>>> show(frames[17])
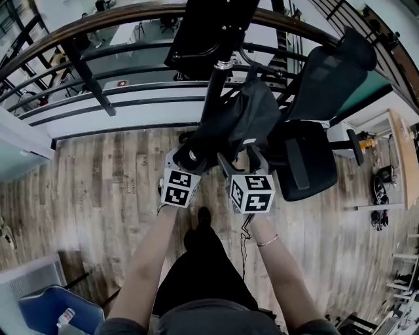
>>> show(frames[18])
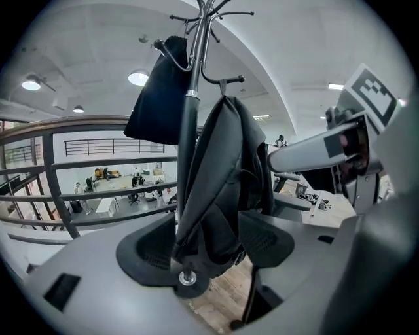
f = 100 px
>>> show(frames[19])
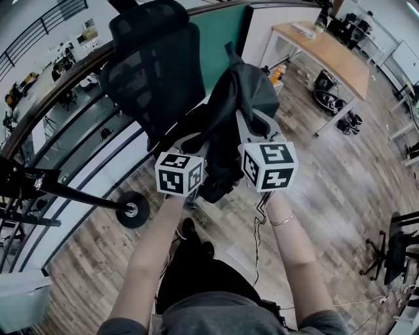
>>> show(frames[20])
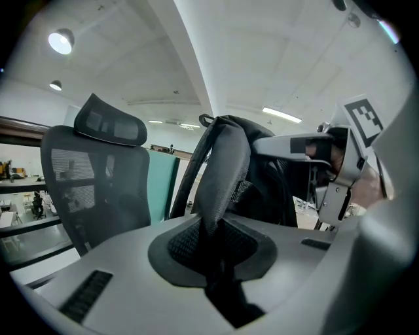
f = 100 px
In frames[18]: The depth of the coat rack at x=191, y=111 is 22 centimeters.
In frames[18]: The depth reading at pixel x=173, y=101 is 21 centimeters.
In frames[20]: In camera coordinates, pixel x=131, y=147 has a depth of 42 centimeters.
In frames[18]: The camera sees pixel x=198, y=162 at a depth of 19 centimeters.
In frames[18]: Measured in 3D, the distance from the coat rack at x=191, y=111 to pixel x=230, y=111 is 10 centimeters.
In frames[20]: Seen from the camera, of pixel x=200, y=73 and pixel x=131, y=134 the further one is pixel x=200, y=73.
